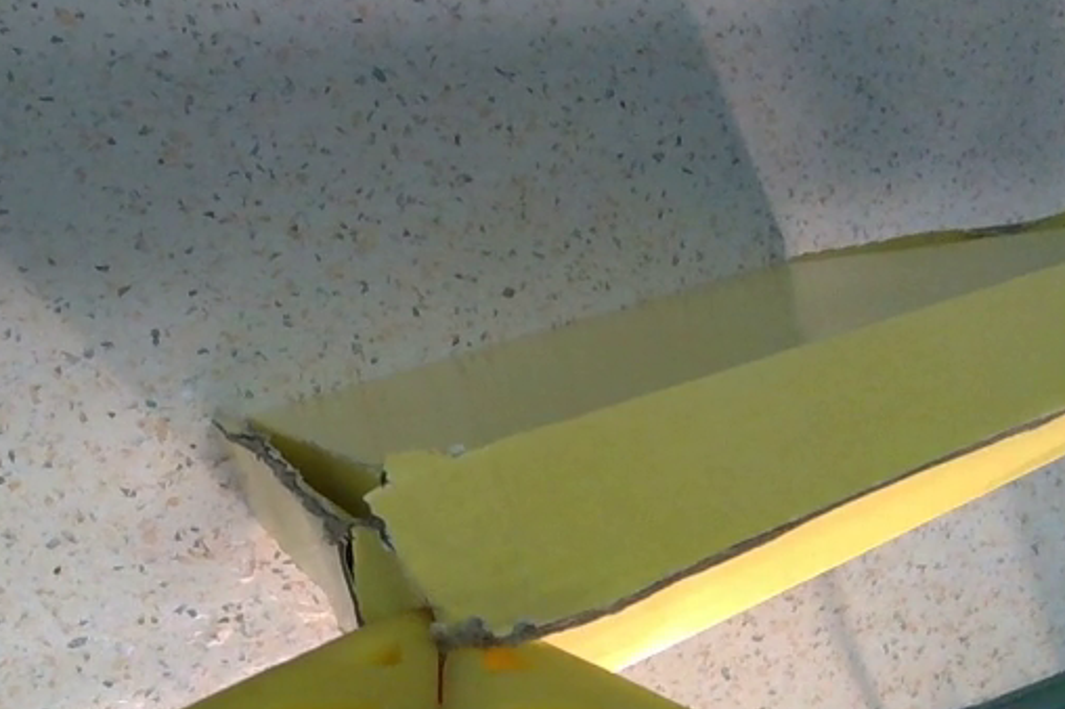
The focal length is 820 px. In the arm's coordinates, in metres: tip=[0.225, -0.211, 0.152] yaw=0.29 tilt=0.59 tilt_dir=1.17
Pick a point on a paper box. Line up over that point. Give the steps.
Paper box: at (609, 483)
Spot straight below the gripper: (254, 486)
Error right in the picture ≈ 0.023 m
Error up in the picture ≈ 0.019 m
Picture right, in the arm's axes = (cos(yaw), sin(yaw)) = (cos(0.29), sin(0.29)) = (0.958, 0.286)
Picture up, in the arm's axes = (-sin(yaw), cos(yaw)) = (-0.286, 0.958)
Move = error right · picture right + error up · picture up = 0.023 · (0.958, 0.286) + 0.019 · (-0.286, 0.958) = (0.017, 0.025) m
Target = tip + move = (0.225, -0.211) + (0.017, 0.025) = (0.242, -0.186) m
Length of the move = √(0.017² + 0.025²) = 0.030 m
Lined up before the move (within 0.02 m)? 0.030 ≥ 0.02, so no
